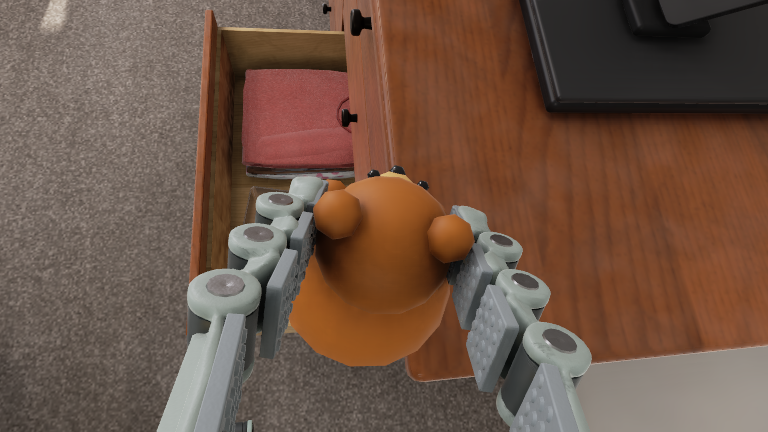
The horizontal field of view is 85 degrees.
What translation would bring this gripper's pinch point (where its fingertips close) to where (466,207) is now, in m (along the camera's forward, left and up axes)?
(0.011, -0.031, 0.012)

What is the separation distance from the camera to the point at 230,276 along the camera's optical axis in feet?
0.30

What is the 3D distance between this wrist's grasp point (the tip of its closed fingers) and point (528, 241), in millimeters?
186

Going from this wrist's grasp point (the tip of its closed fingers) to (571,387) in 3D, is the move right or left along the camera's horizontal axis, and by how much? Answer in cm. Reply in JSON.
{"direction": "right", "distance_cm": 3.7}

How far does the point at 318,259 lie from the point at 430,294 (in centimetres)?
4.0

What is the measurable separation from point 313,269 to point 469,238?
6.7 centimetres

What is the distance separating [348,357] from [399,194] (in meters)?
0.09

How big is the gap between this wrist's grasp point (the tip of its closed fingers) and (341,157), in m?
0.80

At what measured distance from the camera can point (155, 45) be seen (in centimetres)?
140.7

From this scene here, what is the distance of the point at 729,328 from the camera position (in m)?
0.30

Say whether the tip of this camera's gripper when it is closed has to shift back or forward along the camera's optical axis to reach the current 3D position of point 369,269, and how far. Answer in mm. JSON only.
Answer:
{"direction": "back", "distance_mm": 21}

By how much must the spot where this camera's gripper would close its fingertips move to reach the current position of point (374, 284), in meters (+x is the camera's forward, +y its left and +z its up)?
(-0.020, 0.004, -0.012)

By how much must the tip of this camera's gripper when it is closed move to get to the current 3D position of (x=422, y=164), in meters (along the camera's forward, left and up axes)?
(0.162, -0.028, 0.047)

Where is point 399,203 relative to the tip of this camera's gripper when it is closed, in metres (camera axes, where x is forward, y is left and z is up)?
(-0.017, -0.004, 0.013)

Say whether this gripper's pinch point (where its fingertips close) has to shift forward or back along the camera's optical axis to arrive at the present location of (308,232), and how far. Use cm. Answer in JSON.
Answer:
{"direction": "back", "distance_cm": 2.3}

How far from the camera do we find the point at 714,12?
0.32 metres

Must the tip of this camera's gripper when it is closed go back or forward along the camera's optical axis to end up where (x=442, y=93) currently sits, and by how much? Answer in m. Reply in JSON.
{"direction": "forward", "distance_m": 0.186}

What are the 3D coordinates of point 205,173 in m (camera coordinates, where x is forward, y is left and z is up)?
(0.763, 0.324, 0.077)

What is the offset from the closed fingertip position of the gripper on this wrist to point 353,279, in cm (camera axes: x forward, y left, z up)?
(-1.8, 1.0, -1.1)

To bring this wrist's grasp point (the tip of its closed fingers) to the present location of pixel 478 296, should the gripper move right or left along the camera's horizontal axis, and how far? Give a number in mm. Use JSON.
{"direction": "right", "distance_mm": 27}
